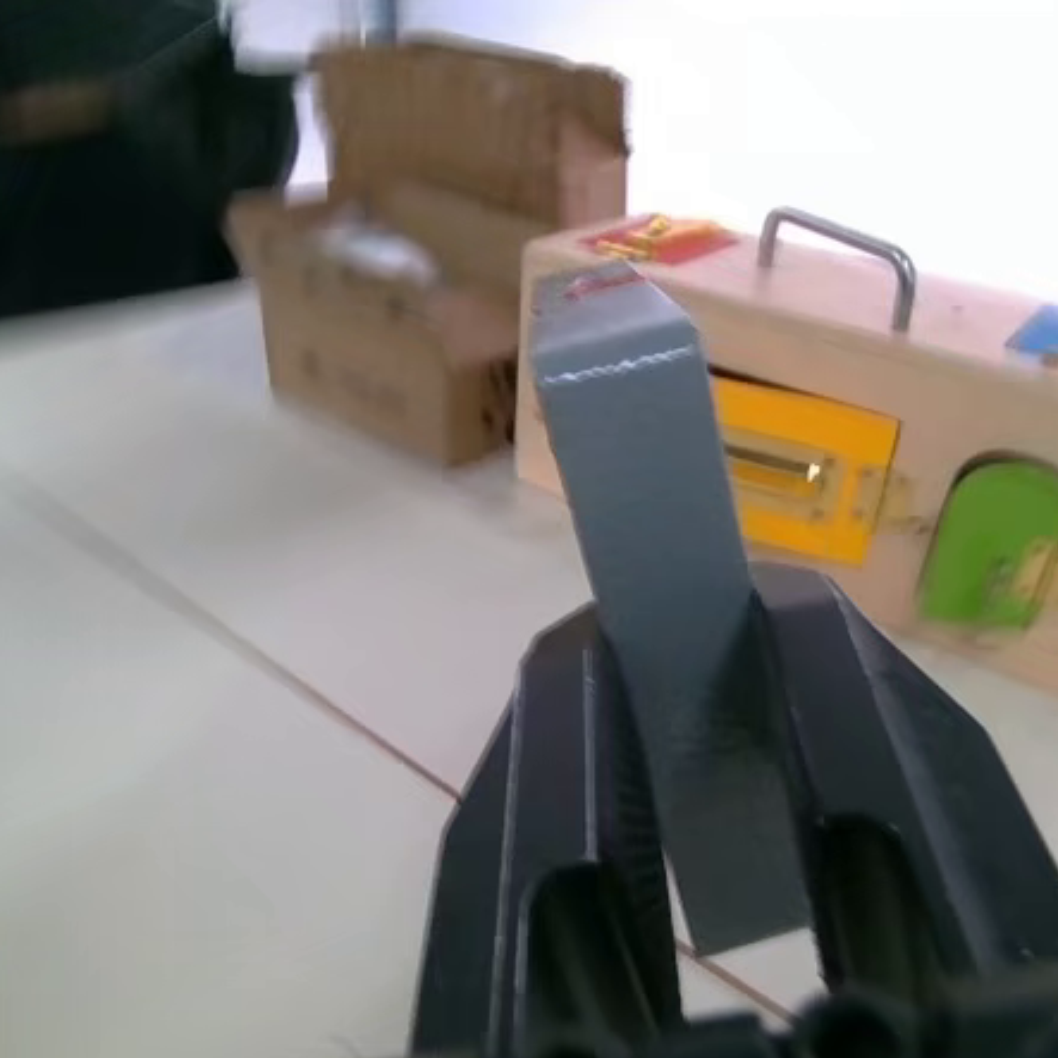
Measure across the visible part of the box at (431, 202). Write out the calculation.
Physical size ≈ 23.5 cm
Edge pixels: (326, 412), (507, 51)
Size in pixels = sqrt((507 - 326)^2 + (412 - 51)^2) = 404 px
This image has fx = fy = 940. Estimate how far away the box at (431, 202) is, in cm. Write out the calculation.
Distance from the camera = focal length * physical size / size in pixels = 940 * 23.5 / 404 = 54.7 cm
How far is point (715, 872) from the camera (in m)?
0.097
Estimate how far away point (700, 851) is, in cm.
9.5
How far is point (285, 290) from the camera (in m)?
0.524
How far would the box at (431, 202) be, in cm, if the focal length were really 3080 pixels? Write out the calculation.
Distance from the camera = focal length * physical size / size in pixels = 3080 * 23.5 / 404 = 179.2 cm
